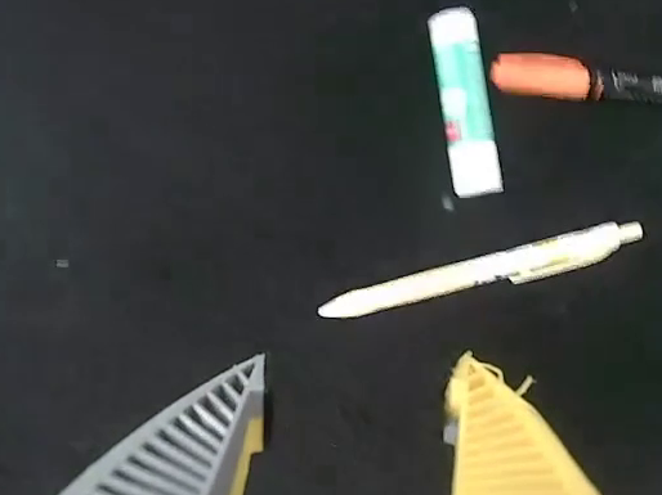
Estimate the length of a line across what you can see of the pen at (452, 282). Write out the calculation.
True size ≈ 14.9 cm
Opposite edges: (322, 317), (643, 232)
Size in pixels = √((643 - 322)² + (317 - 232)²) = 332 px
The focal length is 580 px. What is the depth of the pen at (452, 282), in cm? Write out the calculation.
Depth = focal length × true size / size in pixels = 580 × 14.9 / 332 = 26.0 cm
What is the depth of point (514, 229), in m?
0.267
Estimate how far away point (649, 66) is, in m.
0.260
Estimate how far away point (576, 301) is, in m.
0.266
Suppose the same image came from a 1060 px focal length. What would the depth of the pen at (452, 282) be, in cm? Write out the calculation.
Depth = focal length × true size / size in pixels = 1060 × 14.9 / 332 = 47.6 cm
